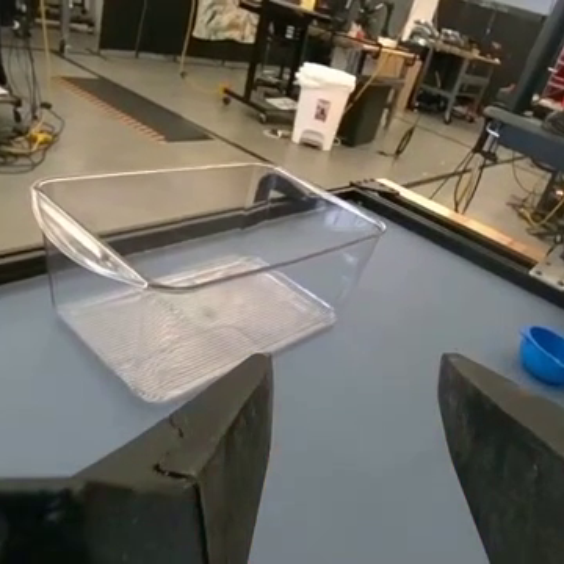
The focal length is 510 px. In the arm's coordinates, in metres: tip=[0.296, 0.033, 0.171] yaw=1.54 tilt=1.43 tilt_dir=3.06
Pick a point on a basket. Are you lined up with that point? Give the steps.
Basket: pixel (207, 257)
Spot straight below the gripper: below the picture
Error right in the picture ≈ -0.068 m
Error up in the picture ≈ 0.390 m
Picture right, in the arm's axes = (cos(yaw), sin(yaw)) = (cos(1.54), sin(1.54)) = (0.031, 1.000)
Picture up, in the arm's axes = (-sin(yaw), cos(yaw)) = (-1.000, 0.031)
Move = error right × picture right + error up × picture up = -0.068 × (0.031, 1.000) + 0.390 × (-1.000, 0.031) = (-0.392, -0.056) m
Target = tip + move = (0.296, 0.033) + (-0.392, -0.056) = (-0.096, -0.023) m
Length of the move = √((-0.392)² + (-0.056)²) = 0.396 m
Lined up (within 0.02 m)? 0.396 ≥ 0.02, so no
